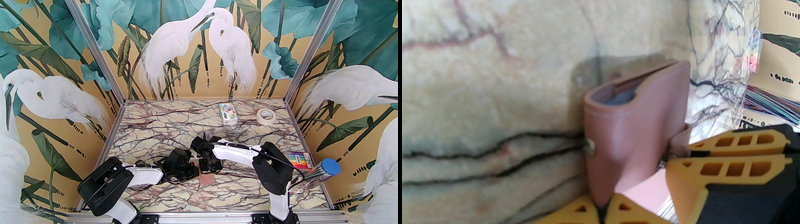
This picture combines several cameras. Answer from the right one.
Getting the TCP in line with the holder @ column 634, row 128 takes 1.7 cm to the right and 3.5 cm up.
